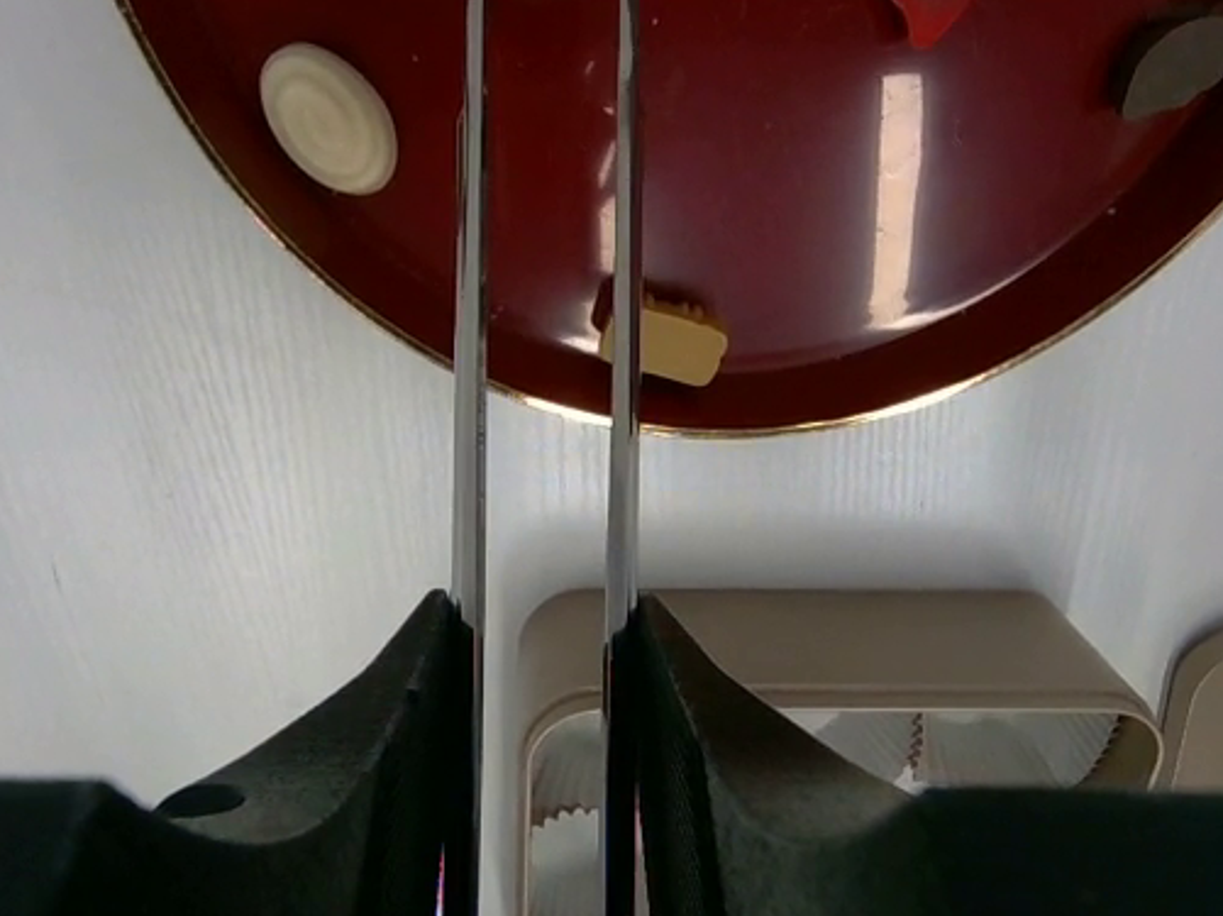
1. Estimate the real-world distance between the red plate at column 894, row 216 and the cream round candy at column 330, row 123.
About 0.148 m.
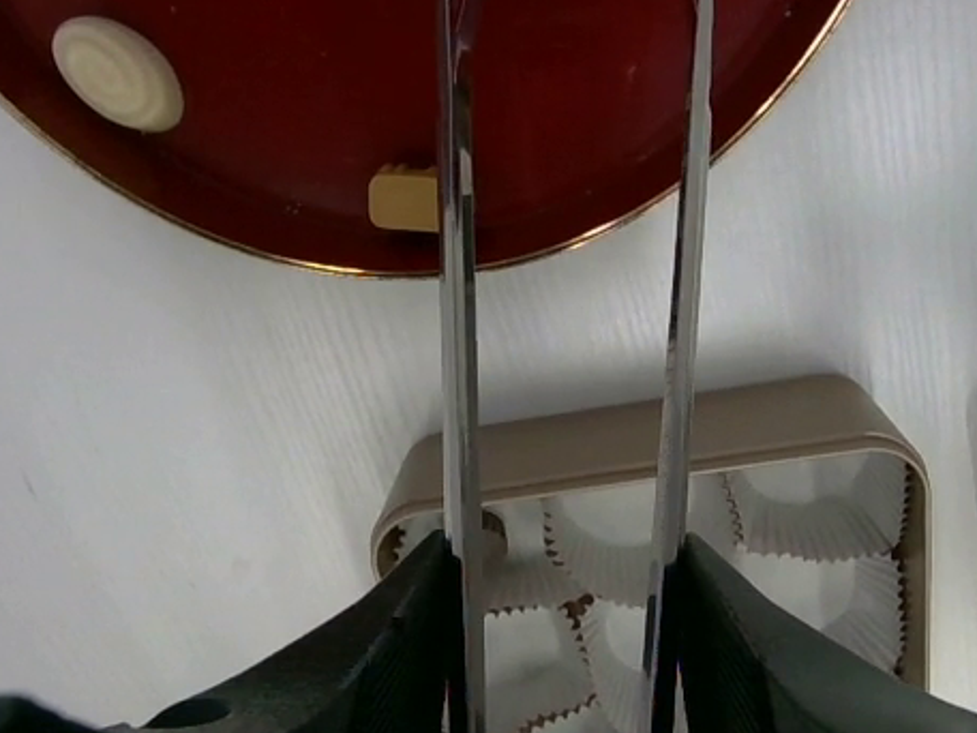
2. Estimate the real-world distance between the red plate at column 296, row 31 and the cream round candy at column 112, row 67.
About 0.055 m.
